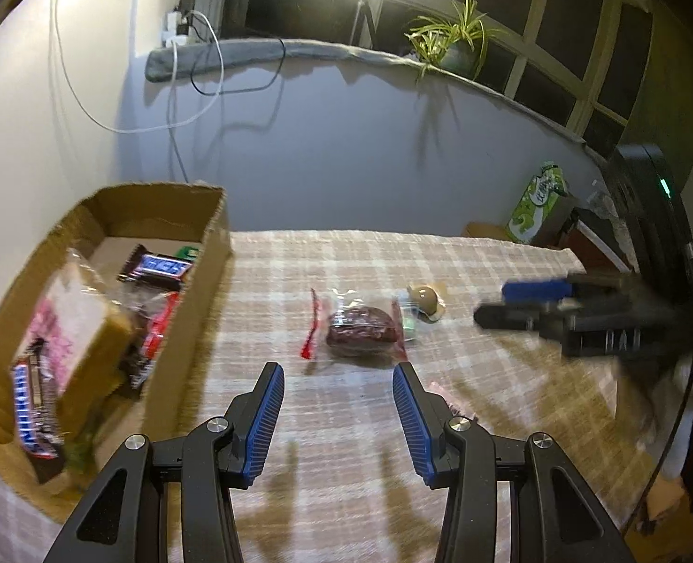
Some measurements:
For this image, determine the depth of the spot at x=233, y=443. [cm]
6.8 centimeters
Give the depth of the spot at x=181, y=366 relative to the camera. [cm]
15.0 centimeters
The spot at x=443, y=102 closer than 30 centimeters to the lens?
no
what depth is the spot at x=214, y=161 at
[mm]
588 millimeters
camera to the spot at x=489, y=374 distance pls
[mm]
219 millimeters
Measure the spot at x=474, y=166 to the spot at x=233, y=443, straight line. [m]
0.869 meters
